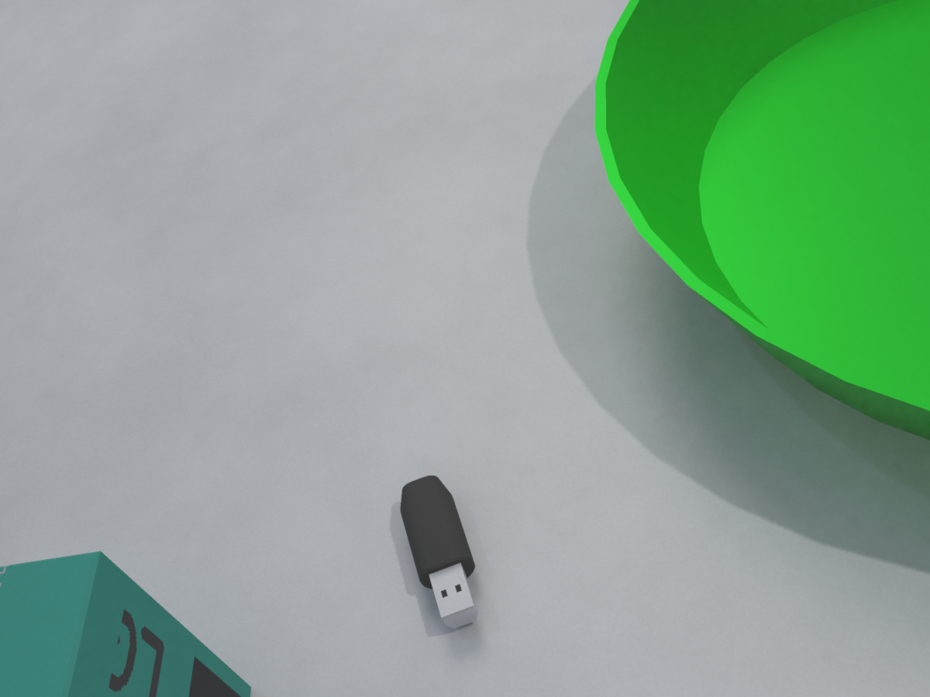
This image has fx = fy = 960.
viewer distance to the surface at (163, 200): 0.360 m
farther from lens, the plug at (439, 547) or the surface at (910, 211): the surface at (910, 211)
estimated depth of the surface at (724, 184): 0.294 m
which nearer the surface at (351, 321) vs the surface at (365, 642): the surface at (365, 642)
